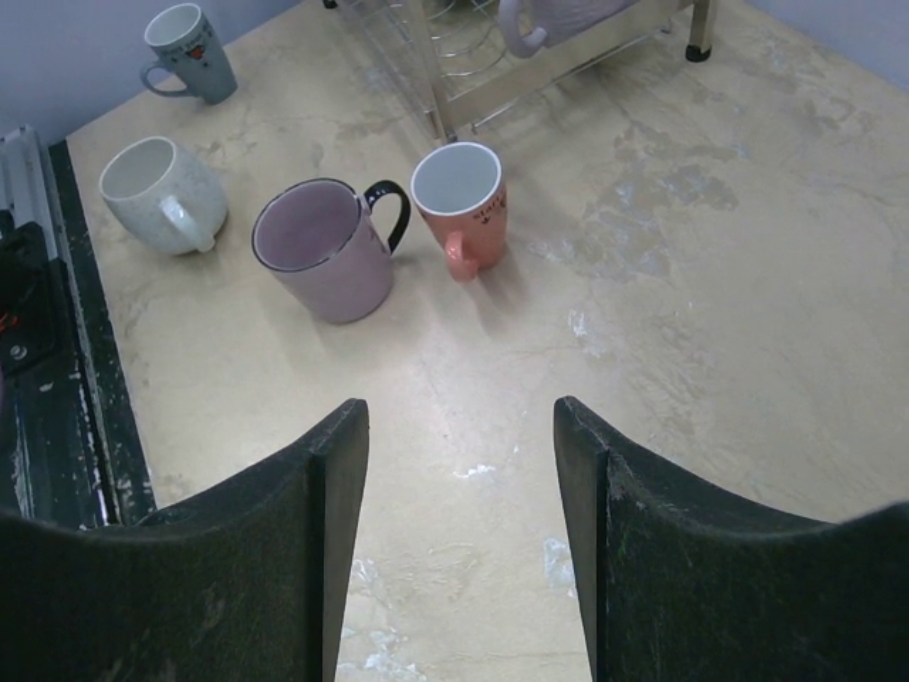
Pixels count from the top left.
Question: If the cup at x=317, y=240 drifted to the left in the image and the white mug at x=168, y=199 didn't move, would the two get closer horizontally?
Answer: Yes.

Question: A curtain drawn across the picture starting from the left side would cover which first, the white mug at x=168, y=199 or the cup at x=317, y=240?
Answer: The white mug.

